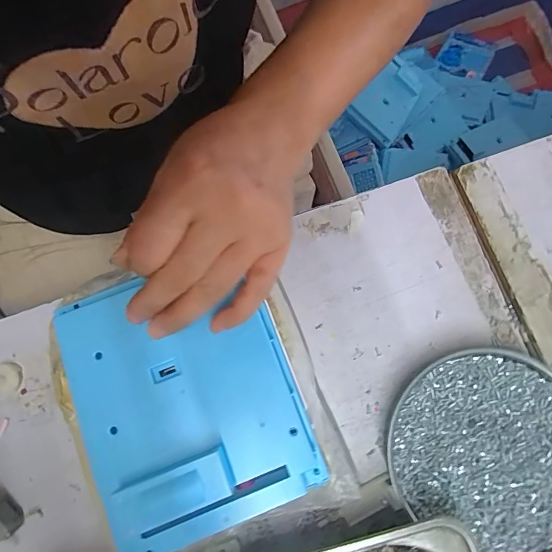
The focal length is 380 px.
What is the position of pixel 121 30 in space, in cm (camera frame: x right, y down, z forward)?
(-7.0, -11.1, 17.9)

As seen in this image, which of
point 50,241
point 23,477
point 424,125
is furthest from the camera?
point 424,125

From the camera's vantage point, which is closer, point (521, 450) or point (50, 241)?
point (521, 450)

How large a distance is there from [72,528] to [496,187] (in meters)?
0.41

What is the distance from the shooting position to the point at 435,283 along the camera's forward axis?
29.3 cm

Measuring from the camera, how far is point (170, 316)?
0.22 meters

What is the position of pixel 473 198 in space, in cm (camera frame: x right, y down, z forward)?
(15.4, -5.9, 29.4)

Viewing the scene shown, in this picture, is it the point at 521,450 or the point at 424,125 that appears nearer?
the point at 521,450

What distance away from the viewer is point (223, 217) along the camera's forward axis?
0.608 feet

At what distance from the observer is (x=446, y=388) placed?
0.27m

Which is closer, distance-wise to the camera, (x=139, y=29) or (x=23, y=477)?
(x=139, y=29)

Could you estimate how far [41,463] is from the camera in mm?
274

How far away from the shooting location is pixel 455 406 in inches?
10.49

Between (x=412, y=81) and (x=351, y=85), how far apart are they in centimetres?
66.3

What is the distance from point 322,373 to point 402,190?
16.1 centimetres

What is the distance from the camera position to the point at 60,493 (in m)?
0.27

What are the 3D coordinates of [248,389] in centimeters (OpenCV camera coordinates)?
(-1.6, 6.8, 22.4)

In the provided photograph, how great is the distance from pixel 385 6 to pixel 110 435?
0.32 metres

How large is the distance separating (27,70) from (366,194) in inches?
9.03

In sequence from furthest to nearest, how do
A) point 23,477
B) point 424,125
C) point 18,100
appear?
point 424,125 > point 23,477 > point 18,100

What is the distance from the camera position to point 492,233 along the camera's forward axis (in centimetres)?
28.9

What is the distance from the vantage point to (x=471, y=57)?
3.262ft

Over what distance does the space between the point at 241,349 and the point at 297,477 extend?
0.08 m
